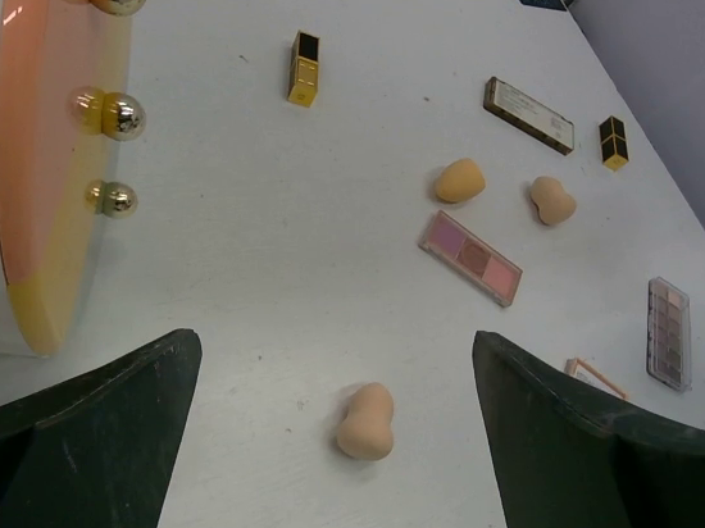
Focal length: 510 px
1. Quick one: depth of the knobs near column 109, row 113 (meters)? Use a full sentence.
In camera coordinates, the knobs near column 109, row 113 has a depth of 0.237 meters.
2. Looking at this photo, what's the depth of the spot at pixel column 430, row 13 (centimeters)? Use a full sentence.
The range from the camera to the spot at pixel column 430, row 13 is 65.0 centimeters.
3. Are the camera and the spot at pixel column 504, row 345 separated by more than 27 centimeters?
nope
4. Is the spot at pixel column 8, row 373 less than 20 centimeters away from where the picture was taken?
nope
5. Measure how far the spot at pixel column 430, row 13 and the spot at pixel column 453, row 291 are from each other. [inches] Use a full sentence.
The 3D distance between the spot at pixel column 430, row 13 and the spot at pixel column 453, row 291 comes to 15.4 inches.
